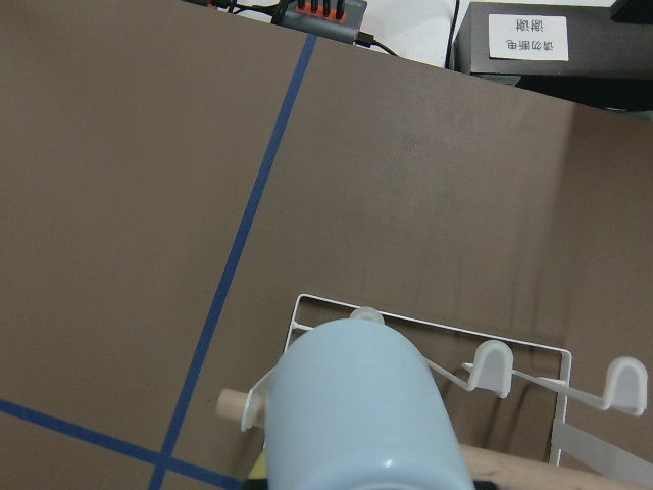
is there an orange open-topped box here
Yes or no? no
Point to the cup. (357, 407)
